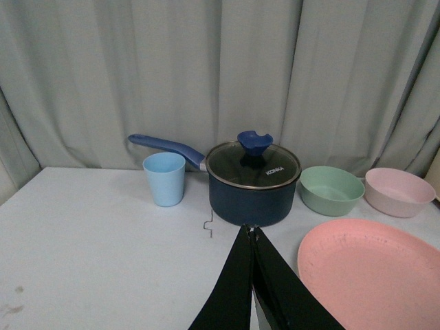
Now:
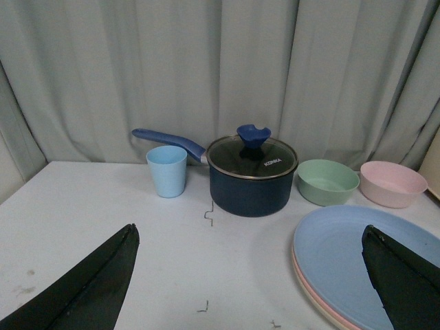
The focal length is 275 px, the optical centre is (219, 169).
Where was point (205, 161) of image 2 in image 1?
[204, 169]
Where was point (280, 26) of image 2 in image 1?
[283, 28]
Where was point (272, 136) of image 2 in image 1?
[274, 142]
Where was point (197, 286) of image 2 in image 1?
[196, 304]
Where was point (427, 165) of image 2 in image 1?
[434, 172]
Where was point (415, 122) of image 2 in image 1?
[422, 128]
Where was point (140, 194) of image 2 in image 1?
[137, 203]
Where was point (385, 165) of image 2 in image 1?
[390, 172]
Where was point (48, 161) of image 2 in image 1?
[42, 167]
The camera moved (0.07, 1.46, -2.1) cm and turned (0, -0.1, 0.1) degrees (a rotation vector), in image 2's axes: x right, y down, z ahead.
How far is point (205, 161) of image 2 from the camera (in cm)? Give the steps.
In image 1: (204, 169)
Lens distortion: small
With the camera's turn undone = (204, 169) rotated by (0, 0.1, -0.1) degrees = (204, 169)
Disparity in y = 169 - 161 = 8 px, too small to triangulate
Depth ≈ 53.8 cm
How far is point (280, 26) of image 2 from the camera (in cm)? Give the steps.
In image 1: (283, 28)
Lens distortion: small
With the camera's turn undone = (283, 28) rotated by (0, 0.1, -0.1) degrees = (283, 28)
Disparity in x = 283 - 280 = 3 px, too small to triangulate
Depth ≈ 46.0 cm
